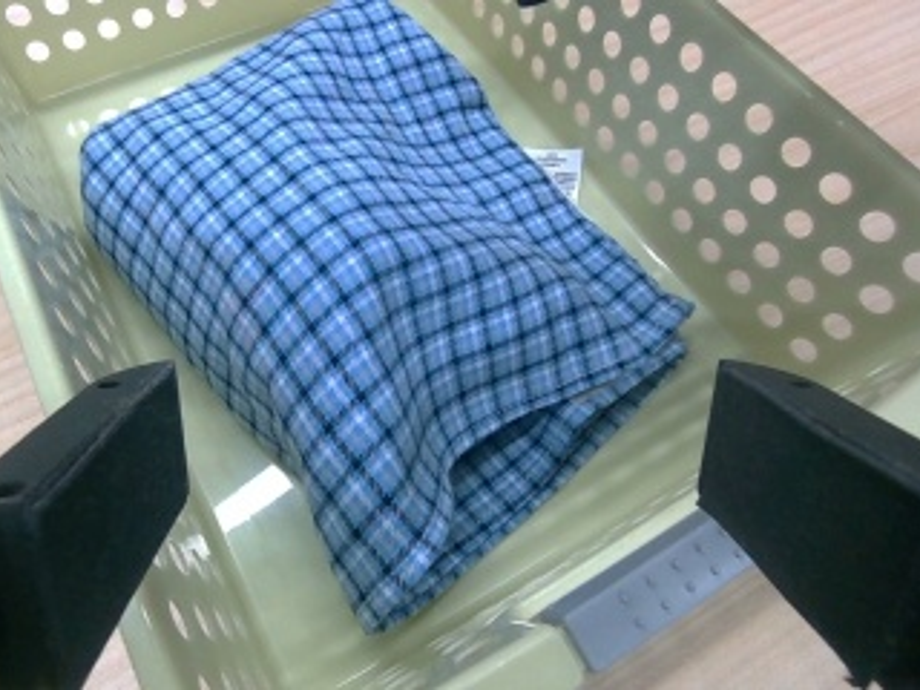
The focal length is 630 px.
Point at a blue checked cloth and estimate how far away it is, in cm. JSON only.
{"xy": [426, 329], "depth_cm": 17.4}
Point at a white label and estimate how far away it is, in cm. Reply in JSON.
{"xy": [562, 162], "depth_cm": 26.0}
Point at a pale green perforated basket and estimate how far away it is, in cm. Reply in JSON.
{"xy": [780, 219], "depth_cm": 19.2}
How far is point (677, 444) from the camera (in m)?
0.21
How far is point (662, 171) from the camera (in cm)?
22.4
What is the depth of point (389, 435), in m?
0.15
